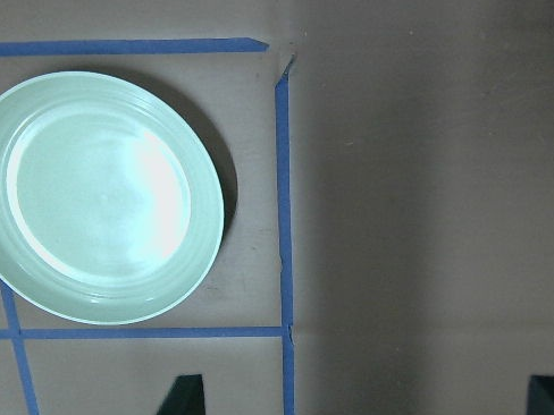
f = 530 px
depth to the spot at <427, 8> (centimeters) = 37.3
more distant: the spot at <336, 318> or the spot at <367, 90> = spot at <336, 318>
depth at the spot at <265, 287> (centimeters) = 45.2
